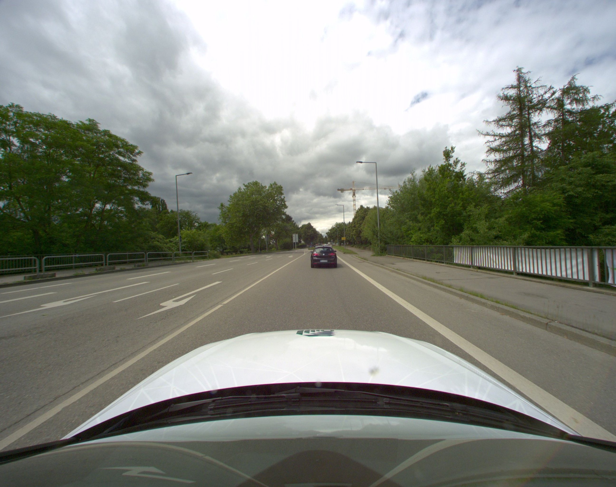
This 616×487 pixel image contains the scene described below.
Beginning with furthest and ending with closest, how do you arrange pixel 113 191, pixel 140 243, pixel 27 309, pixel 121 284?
pixel 140 243
pixel 113 191
pixel 121 284
pixel 27 309

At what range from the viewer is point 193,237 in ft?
108

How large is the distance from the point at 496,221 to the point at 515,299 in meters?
10.2

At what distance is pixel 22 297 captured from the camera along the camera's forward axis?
7.40 m

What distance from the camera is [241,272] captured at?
13.2 metres

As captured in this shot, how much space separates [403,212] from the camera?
69.8 ft

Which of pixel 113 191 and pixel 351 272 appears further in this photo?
pixel 113 191

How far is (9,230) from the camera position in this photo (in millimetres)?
13313

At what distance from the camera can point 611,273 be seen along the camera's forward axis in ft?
17.8

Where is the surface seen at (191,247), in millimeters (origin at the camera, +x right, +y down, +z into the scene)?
(-16680, 726, 31774)

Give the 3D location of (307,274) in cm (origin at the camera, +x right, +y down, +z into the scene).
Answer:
(-26, 165, 1179)

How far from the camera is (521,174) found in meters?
17.4

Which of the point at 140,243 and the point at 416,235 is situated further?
the point at 140,243

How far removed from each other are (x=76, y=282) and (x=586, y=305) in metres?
17.1

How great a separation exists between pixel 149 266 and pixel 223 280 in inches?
409

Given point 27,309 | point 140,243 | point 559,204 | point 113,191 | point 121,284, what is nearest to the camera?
point 27,309

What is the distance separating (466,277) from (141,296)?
11073mm

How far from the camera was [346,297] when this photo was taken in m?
6.55

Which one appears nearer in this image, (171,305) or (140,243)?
(171,305)

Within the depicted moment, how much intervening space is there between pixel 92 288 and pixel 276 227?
53.4m

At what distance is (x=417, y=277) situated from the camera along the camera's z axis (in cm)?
899

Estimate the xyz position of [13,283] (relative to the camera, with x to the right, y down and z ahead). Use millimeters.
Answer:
(-12622, 1706, 9725)

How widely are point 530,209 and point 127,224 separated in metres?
35.7
